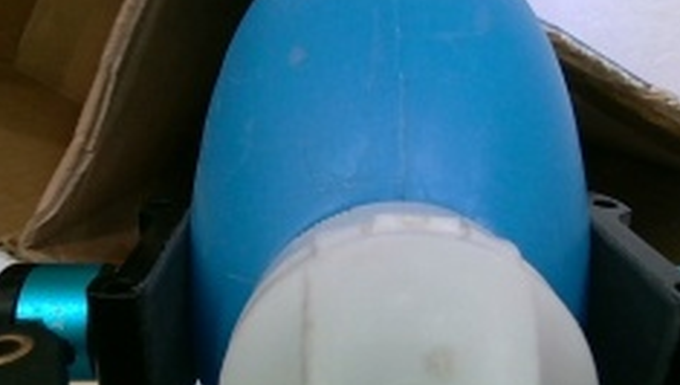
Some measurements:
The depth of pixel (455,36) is 8.6 centimetres.
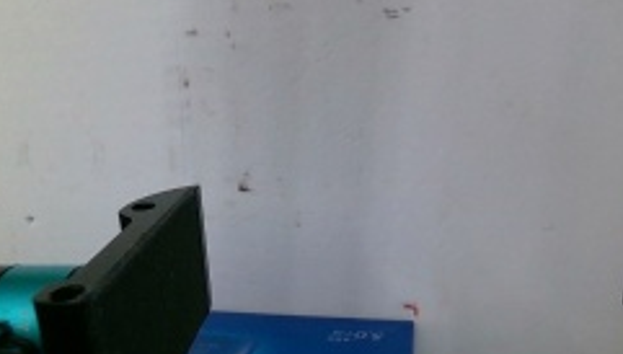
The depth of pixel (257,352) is 32.2 centimetres.
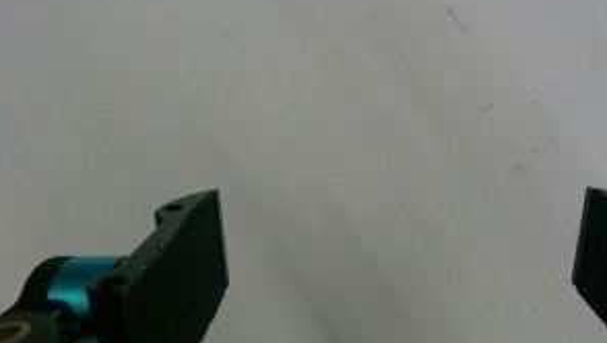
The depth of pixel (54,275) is 7.9 centimetres.
